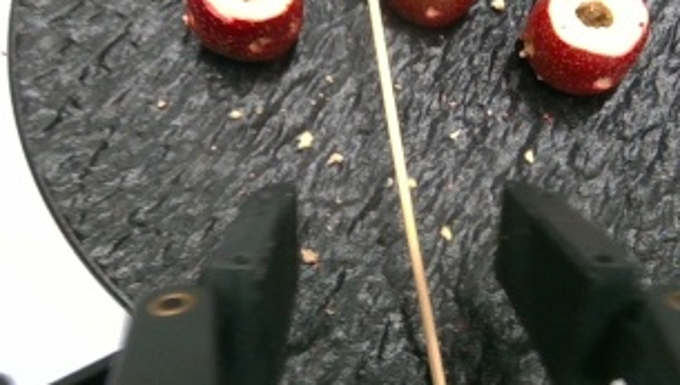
Seen from the camera, which is farther off, pixel (672, 350) or the thin wooden skewer @ (400, 181)? Reply in plain English.
I think the thin wooden skewer @ (400, 181).
What's the depth to the round black plate @ (143, 159)? Reply in plain English.
Looks like 121 millimetres.
Report the depth value at pixel (426, 359). Reply in plain English.
It's 109 millimetres away.
So which is further, pixel (346, 134) or pixel (504, 201)? Reply in plain English.
Pixel (346, 134) is more distant.
